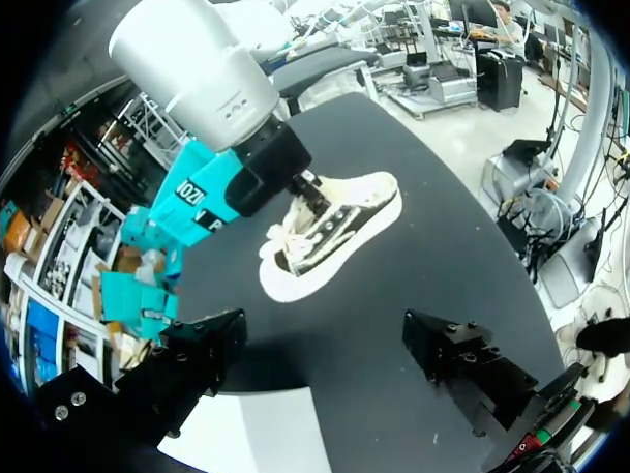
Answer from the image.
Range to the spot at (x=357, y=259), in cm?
Around 32.8 cm.

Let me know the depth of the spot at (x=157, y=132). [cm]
Around 286.5 cm.

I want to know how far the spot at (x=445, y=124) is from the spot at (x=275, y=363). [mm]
Around 1943 mm.

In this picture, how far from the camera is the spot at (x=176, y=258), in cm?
Around 156.4 cm.

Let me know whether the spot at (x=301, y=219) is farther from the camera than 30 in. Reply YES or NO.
NO.

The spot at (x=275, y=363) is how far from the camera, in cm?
Around 28.9 cm.

